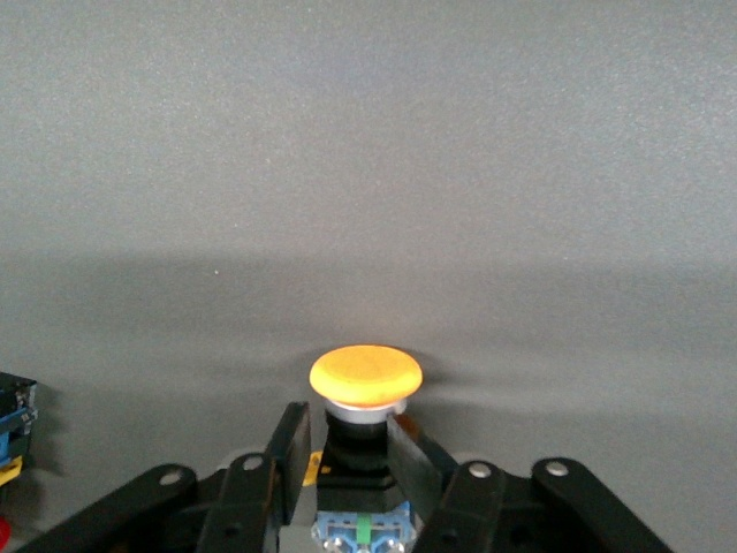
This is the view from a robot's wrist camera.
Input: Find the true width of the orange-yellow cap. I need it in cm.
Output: 4.0 centimeters
